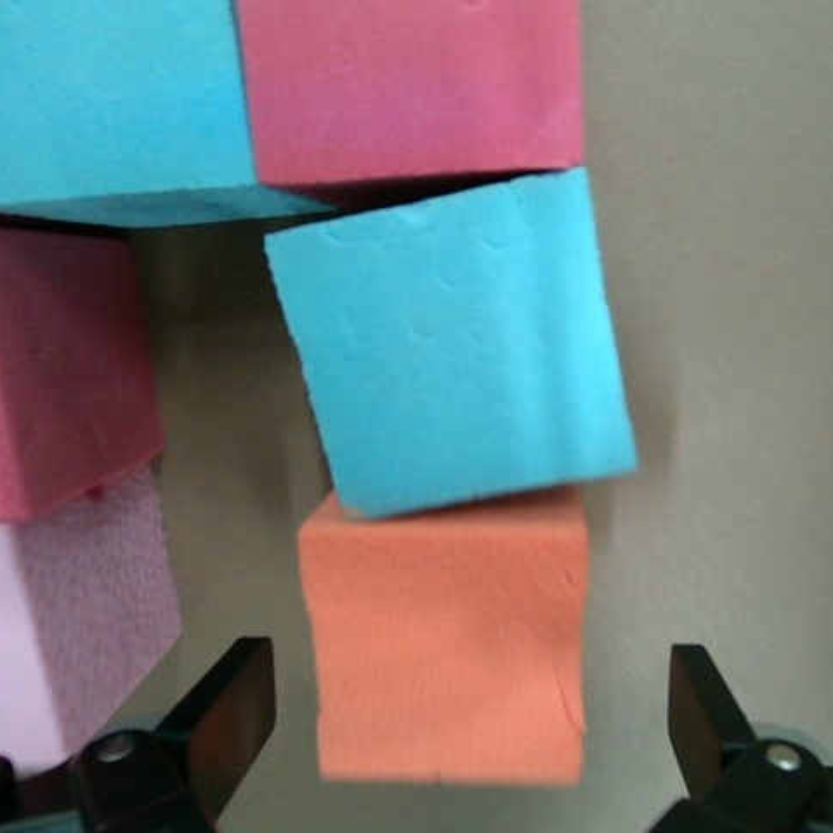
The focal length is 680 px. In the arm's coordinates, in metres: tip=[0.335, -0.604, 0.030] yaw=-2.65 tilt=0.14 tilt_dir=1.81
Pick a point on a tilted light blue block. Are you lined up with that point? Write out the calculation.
Tilted light blue block: at (450, 349)
Where the gripper would land: (473, 678)
Error right in the picture ≈ 0.000 m
Error up in the picture ≈ 0.083 m
Picture right, in the arm's axes = (cos(yaw), sin(yaw)) = (cos(-2.65), sin(-2.65)) = (-0.882, -0.472)
Picture up, in the arm's axes = (-sin(yaw), cos(yaw)) = (0.472, -0.882)
Move = error right * picture right + error up * picture up = 0.000 * (-0.882, -0.472) + 0.083 * (0.472, -0.882) = (0.039, -0.073) m
Goal = tip + move = (0.335, -0.604) + (0.039, -0.073) = (0.374, -0.677) m
Distance to move = sqrt(0.039^2 + (-0.073)^2) = 0.083 m
Lined up (within 0.02 m)? 0.083 >= 0.02, so no
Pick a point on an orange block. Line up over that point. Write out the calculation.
Orange block: at (446, 634)
Where the gripper would land: (473, 678)
Error right in the picture ≈ -0.002 m
Error up in the picture ≈ 0.025 m
Picture right, in the arm's axes = (cos(yaw), sin(yaw)) = (cos(-2.65), sin(-2.65)) = (-0.882, -0.472)
Picture up, in the arm's axes = (-sin(yaw), cos(yaw)) = (0.472, -0.882)
Move = error right * picture right + error up * picture up = -0.002 * (-0.882, -0.472) + 0.025 * (0.472, -0.882) = (0.014, -0.021) m
Goal = tip + move = (0.335, -0.604) + (0.014, -0.021) = (0.349, -0.625) m
Distance to move = sqrt(0.014^2 + (-0.021)^2) = 0.025 m
Lined up before moving (within 0.02 m)? 0.025 >= 0.02, so no
